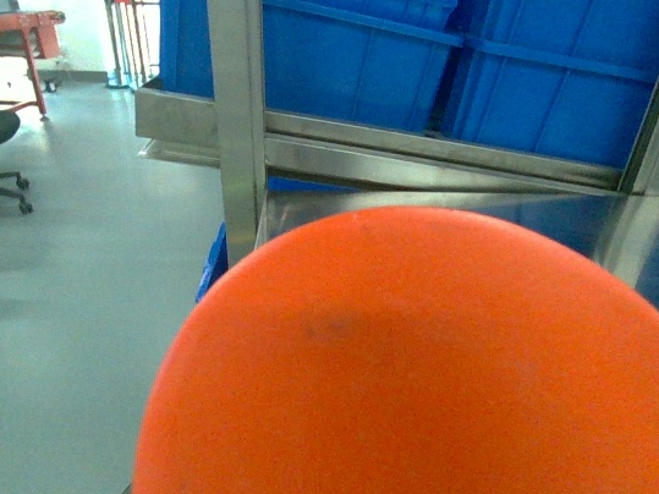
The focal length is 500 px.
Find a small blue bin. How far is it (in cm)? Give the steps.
Position in the image: (528, 100)
Edges: (539, 152), (557, 54)
Size in pixels = sqrt((557 - 539)^2 + (152 - 54)^2) = 100 px
Real size: about 15.0 cm
Depth = focal length * real size / size in pixels = 500 * 15.0 / 100 = 75.0 cm
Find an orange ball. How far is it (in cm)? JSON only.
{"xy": [404, 376], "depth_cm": 6.3}
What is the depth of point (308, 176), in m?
0.755
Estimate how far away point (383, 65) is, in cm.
78.8
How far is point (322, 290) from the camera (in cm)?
7.2
